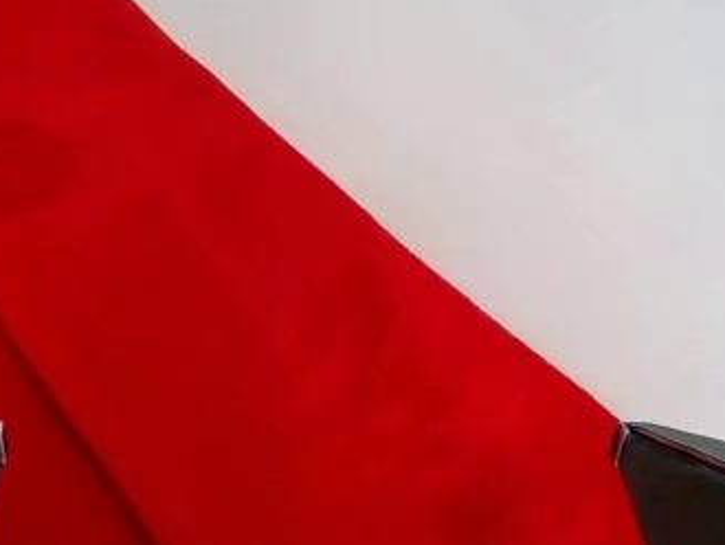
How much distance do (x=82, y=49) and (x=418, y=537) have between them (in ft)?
0.555

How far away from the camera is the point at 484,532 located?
130 mm

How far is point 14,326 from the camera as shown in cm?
16.4

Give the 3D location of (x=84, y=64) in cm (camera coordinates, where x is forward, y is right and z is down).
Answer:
(23.0, -7.5, -5.6)

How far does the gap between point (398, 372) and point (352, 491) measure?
2.5 centimetres

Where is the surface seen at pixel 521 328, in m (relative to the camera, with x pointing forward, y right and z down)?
(0.170, 0.030, 0.011)

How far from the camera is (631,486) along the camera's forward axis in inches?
3.94

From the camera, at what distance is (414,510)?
5.28 inches

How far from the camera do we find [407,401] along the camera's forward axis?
0.489 feet

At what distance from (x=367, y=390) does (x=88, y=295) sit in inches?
2.41

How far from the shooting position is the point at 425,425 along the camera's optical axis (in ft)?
0.476

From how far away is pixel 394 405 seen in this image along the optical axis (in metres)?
0.149

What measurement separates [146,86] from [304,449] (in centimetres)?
12.1

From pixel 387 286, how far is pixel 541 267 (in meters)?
0.034

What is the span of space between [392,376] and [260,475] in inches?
1.17

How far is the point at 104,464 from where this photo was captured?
140 millimetres

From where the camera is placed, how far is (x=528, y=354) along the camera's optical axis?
0.159m

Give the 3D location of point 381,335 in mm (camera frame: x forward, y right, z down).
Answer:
(160, 3, 12)
